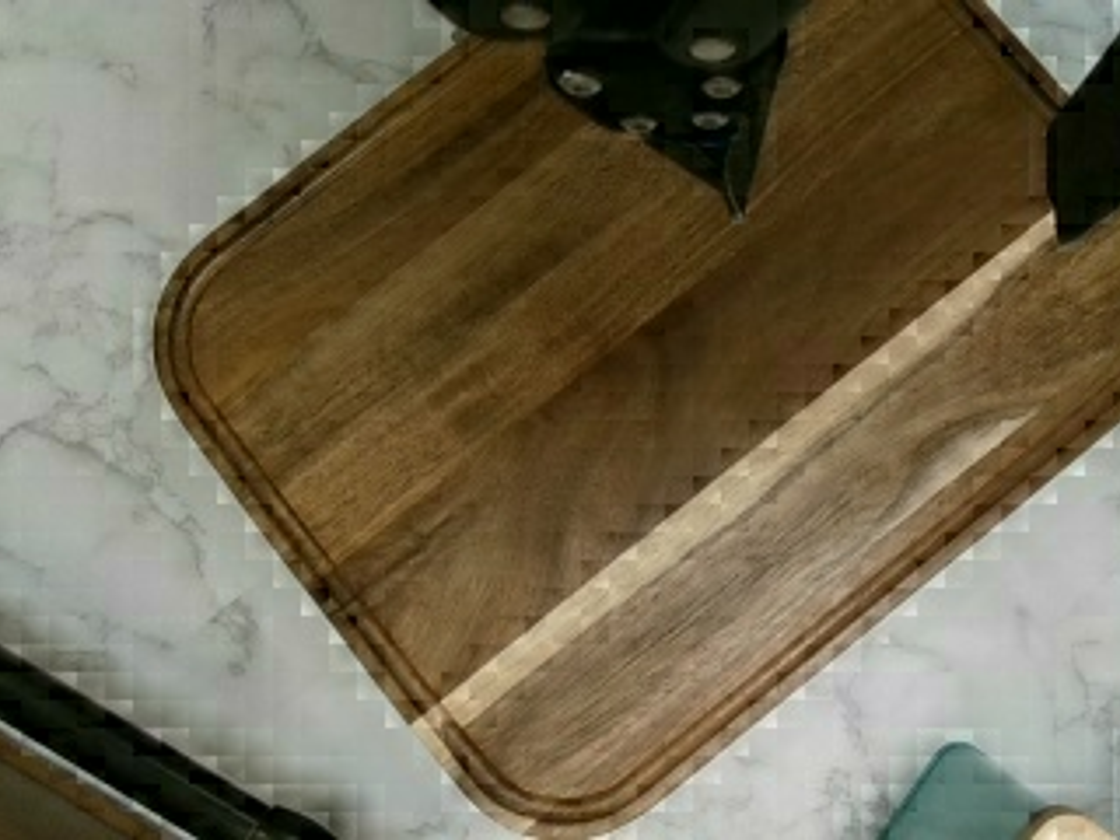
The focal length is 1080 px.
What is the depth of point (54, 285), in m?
0.494
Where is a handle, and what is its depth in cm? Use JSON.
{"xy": [96, 743], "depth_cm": 38.9}
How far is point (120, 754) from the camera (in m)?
0.388
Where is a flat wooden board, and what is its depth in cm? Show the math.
Pixel: (673, 435)
Edge pixels: (320, 608), (1022, 46)
Apparent span = √((1022 − 320)² + (608 − 46)²) = 899 px
True span ≈ 39.8 cm
Distance = focal length × true span / apparent span = 1080 × 39.8 / 899 = 47.8 cm
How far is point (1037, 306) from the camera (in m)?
0.476
